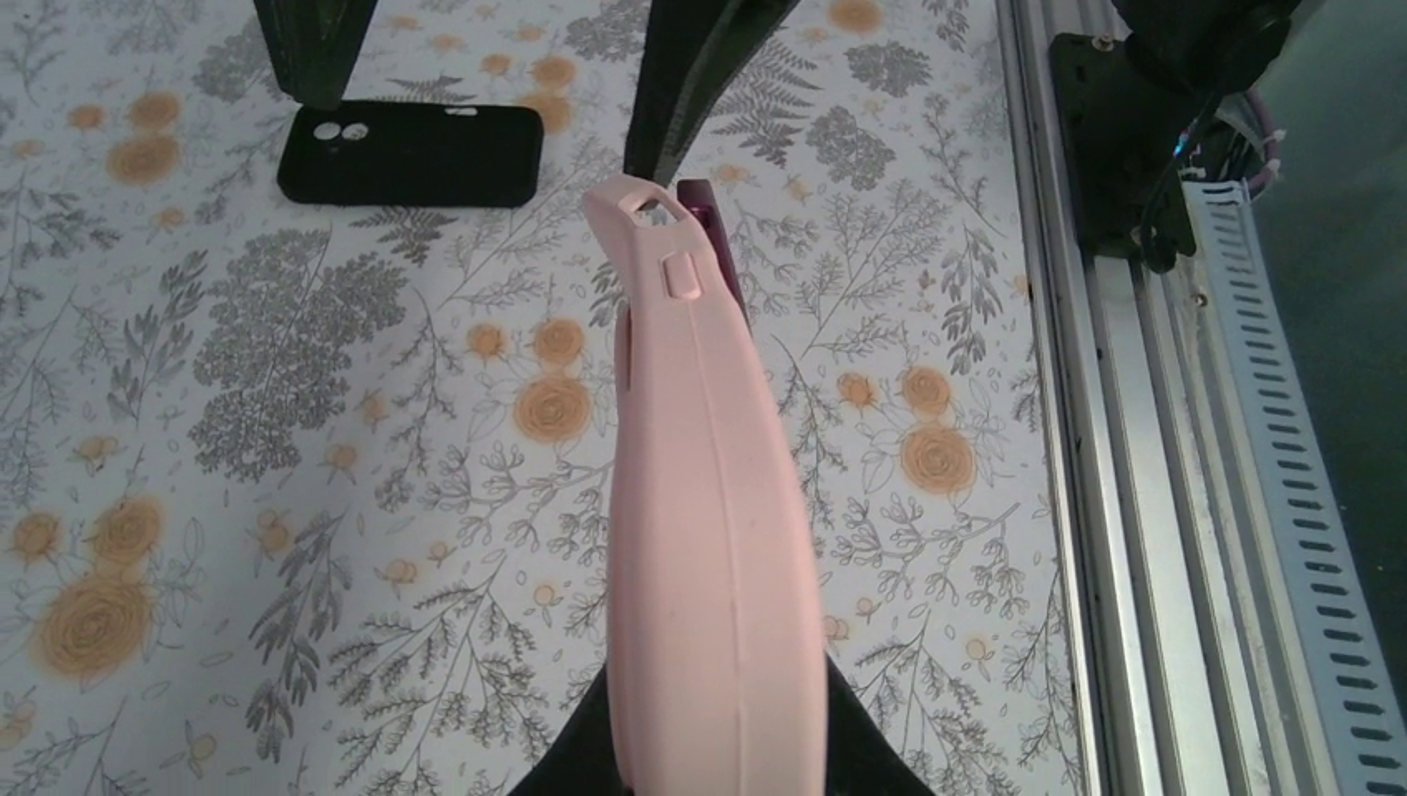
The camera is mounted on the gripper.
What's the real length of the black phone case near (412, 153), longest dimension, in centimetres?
15.3 centimetres.
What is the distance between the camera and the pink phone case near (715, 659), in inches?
2.3 inches.
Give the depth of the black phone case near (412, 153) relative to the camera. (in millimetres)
439 millimetres.
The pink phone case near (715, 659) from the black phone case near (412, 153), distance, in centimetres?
45.4 centimetres.
